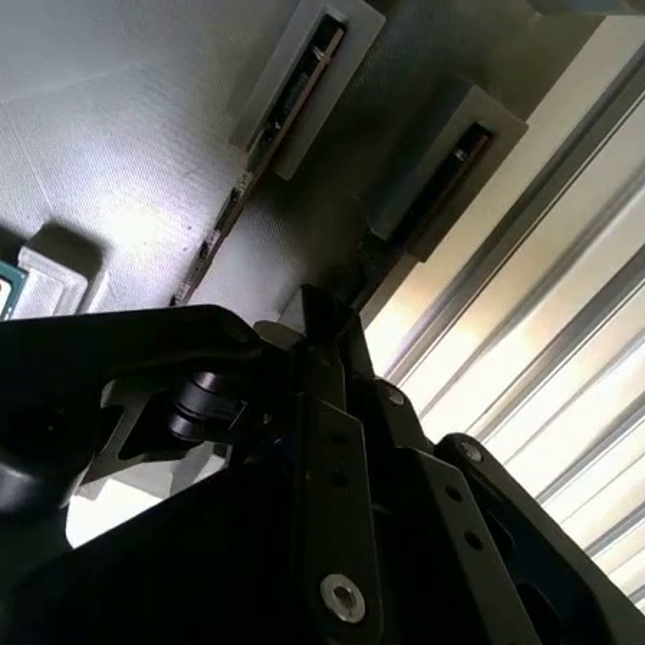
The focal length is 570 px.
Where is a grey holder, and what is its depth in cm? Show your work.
Location: (463, 107)
Opposite edges: (385, 237), (491, 98)
Size in pixels = √((491 - 385)² + (237 - 98)²) = 175 px
Real size ≈ 3.5 cm
Distance from the camera = focal length × real size / size in pixels = 570 × 3.5 / 175 = 11.4 cm
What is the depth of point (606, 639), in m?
0.08
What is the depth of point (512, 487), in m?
0.11
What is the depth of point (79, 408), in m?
0.08
